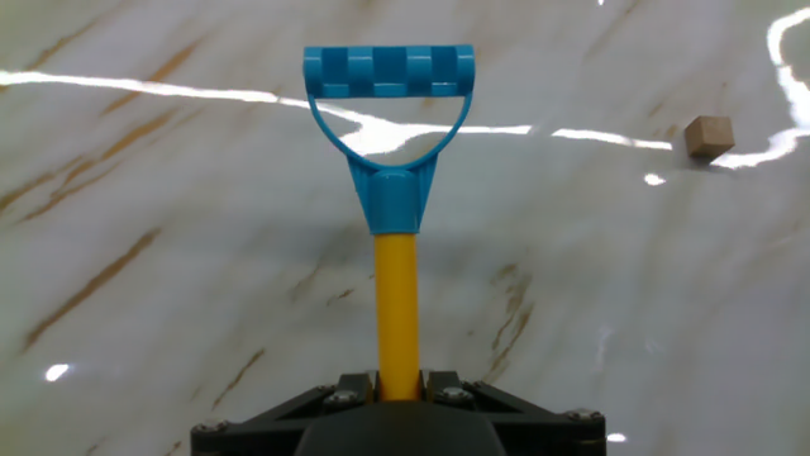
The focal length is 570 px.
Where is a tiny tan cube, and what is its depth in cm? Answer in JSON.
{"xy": [710, 133], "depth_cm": 34.8}
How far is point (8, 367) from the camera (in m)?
0.300
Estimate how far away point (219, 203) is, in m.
0.335
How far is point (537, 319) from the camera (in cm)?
32.4
